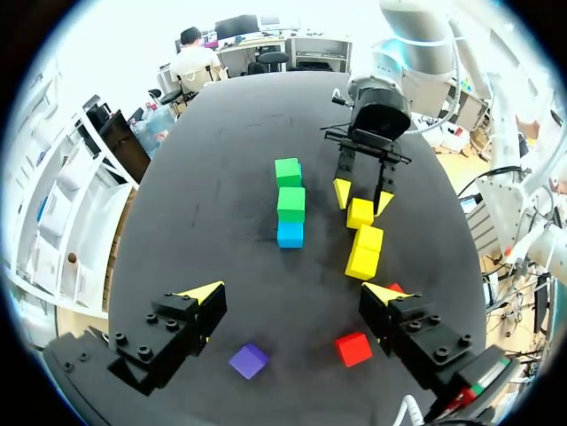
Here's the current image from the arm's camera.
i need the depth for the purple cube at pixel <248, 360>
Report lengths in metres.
The camera is 0.149 m from the purple cube at pixel <248, 360>.
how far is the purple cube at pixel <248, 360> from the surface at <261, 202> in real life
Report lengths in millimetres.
That's roughly 214 mm.
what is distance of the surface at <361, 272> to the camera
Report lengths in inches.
That's 7.7 in.
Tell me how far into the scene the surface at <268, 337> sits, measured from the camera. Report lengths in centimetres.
The depth is 18.7 cm.
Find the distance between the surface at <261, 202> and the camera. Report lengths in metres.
0.277 m.
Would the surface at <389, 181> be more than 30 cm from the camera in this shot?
no
